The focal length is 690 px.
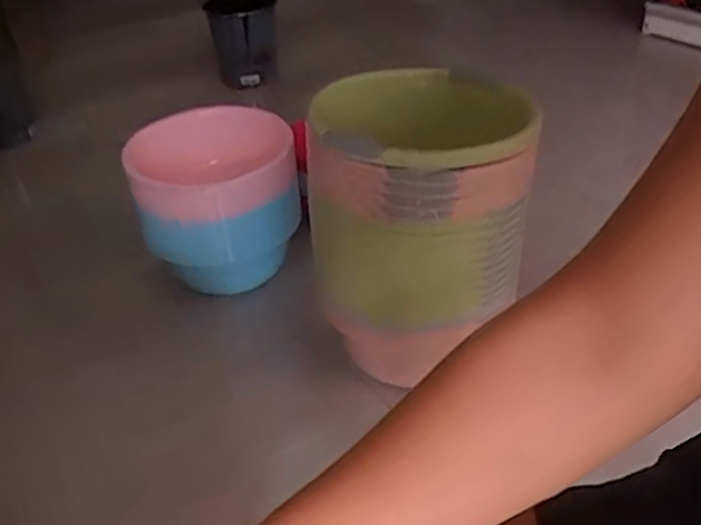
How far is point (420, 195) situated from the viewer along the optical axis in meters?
0.934

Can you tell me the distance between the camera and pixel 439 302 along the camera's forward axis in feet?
3.374

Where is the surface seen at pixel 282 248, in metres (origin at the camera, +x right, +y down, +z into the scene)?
(-0.137, -0.027, 1.380)

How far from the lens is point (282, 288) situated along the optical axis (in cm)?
142.8

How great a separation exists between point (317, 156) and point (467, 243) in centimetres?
29.4

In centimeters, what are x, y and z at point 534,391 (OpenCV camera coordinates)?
(9.1, 6.4, 34.0)

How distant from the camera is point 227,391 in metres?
1.291

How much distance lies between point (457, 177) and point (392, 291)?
0.601ft

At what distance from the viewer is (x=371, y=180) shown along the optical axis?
0.913 meters

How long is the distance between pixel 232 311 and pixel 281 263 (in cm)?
14.1

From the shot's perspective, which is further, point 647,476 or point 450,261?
point 450,261

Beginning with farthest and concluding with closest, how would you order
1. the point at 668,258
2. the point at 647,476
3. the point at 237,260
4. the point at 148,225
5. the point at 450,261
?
the point at 237,260 > the point at 148,225 > the point at 450,261 > the point at 647,476 > the point at 668,258

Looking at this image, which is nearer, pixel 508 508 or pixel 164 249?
pixel 508 508

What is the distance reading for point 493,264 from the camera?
1.044 metres

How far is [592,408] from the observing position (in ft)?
1.125

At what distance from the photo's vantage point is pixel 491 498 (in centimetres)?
36.3

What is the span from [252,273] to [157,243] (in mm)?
220

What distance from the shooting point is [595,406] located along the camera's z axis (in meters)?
0.343

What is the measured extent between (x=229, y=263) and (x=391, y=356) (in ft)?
1.320

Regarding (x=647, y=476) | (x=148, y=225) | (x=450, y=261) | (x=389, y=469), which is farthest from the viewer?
(x=148, y=225)

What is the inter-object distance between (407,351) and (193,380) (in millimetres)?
431

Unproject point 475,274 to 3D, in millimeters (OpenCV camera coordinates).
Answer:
(188, 18, 1032)
